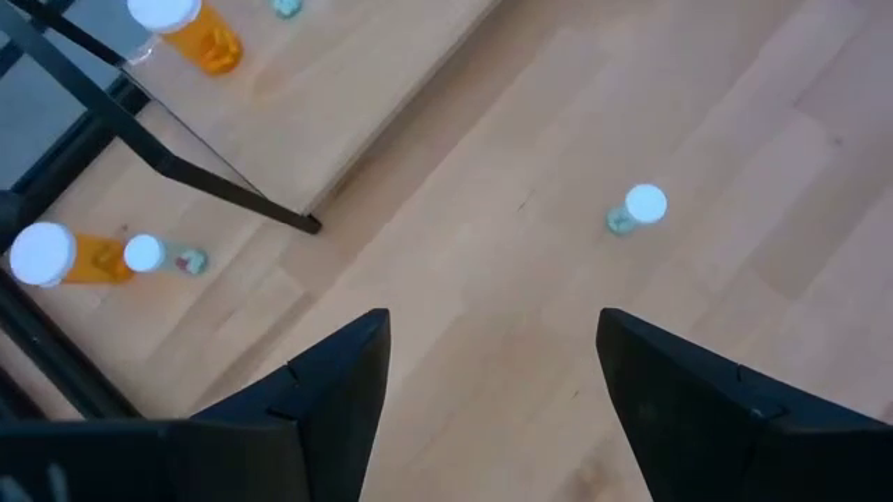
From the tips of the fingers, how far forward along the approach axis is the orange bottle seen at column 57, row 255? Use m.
0.200 metres.
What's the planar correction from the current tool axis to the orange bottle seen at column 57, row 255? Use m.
Left 0.290 metres / down 0.053 metres.
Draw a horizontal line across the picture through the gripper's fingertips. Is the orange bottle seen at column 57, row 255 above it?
Yes.
